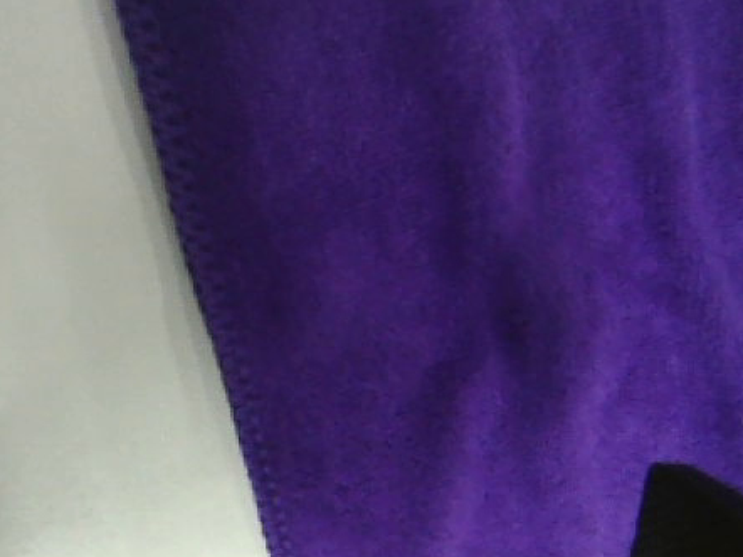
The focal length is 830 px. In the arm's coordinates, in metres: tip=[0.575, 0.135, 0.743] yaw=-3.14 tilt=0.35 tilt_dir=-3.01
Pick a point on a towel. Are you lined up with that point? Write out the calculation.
Towel: at (506, 196)
Going straight down, the gripper lands at: (271, 478)
Offset right in the picture ≈ 0.040 m
Offset up in the picture ≈ 0.044 m
Picture right, in the arm's axes = (cos(yaw), sin(yaw)) = (cos(-3.14), sin(-3.14)) = (-1.000, -0.002)
Picture up, in the arm's axes = (-sin(yaw), cos(yaw)) = (0.002, -1.000)
Move = offset right × picture right + offset up × picture up = 0.040 × (-1.000, -0.002) + 0.044 × (0.002, -1.000) = (-0.040, -0.044) m
Goal = tip + move = (0.575, 0.135) + (-0.040, -0.044) = (0.535, 0.091) m
Distance to move = √((-0.040)² + (-0.044)²) = 0.059 m
Lined up (within 0.02 m)? 0.059 ≥ 0.02, so no
